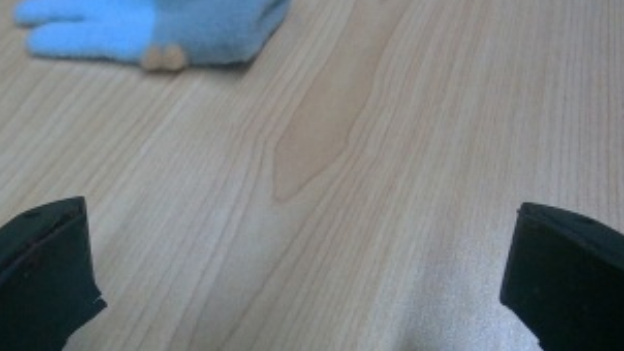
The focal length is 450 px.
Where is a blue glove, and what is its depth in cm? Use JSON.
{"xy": [160, 13], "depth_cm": 19.0}
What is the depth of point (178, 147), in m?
0.160
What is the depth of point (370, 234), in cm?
13.5
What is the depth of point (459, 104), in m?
0.167
